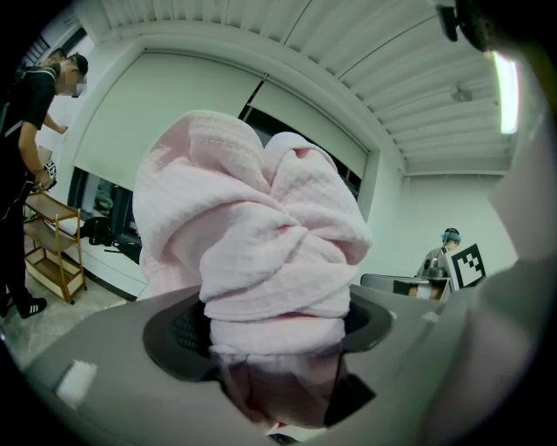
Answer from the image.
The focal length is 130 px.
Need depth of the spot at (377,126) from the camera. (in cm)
Its depth is about 138.1 centimeters.
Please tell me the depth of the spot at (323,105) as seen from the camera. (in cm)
I'd estimate 120.8 centimeters.
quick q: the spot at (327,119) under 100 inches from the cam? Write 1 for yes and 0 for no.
1
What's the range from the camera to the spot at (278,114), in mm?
That's 1119 millimeters.
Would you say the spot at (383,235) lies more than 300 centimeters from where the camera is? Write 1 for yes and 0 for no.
0
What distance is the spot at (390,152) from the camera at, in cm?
Roughly 159.2 centimeters.
